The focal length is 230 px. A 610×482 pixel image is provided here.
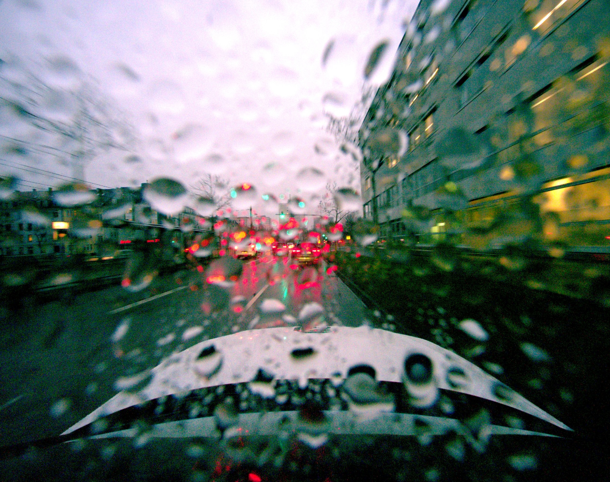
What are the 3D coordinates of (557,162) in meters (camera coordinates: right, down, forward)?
(9.30, -2.86, 8.55)

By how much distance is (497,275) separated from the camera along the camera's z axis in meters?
5.79

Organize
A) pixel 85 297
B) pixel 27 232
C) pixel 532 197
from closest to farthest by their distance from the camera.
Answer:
pixel 85 297 → pixel 532 197 → pixel 27 232

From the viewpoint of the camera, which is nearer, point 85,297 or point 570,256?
point 85,297

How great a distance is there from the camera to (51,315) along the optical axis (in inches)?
205

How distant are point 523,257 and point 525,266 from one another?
3.30 m

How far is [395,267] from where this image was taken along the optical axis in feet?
28.9

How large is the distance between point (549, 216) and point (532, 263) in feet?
11.4

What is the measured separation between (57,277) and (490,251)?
59.2 feet

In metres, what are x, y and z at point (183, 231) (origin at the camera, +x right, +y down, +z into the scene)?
(-8.59, -0.53, 15.59)

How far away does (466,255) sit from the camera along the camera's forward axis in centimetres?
1150

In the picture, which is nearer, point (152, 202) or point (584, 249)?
point (584, 249)

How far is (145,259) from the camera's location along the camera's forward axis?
11.8 m

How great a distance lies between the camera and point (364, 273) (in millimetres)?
8894

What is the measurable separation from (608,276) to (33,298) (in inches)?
555

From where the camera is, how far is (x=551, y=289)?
416 centimetres

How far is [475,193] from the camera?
41.6 feet

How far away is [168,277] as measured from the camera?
1099cm

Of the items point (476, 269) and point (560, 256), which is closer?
point (476, 269)

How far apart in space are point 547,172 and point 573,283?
6848mm

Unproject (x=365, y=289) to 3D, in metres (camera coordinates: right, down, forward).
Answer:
(1.67, 1.44, 6.73)

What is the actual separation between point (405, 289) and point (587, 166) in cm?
810

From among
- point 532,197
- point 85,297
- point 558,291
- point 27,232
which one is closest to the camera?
point 558,291
